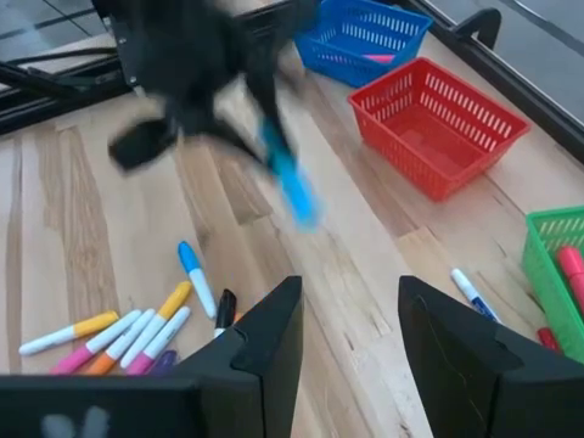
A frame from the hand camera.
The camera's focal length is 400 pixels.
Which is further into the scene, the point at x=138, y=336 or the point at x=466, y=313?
the point at x=138, y=336
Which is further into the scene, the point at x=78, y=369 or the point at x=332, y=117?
the point at x=332, y=117
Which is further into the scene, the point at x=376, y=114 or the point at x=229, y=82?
the point at x=376, y=114
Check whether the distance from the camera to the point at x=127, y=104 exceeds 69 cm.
nope
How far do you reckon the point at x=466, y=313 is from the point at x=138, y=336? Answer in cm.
about 33.3 cm
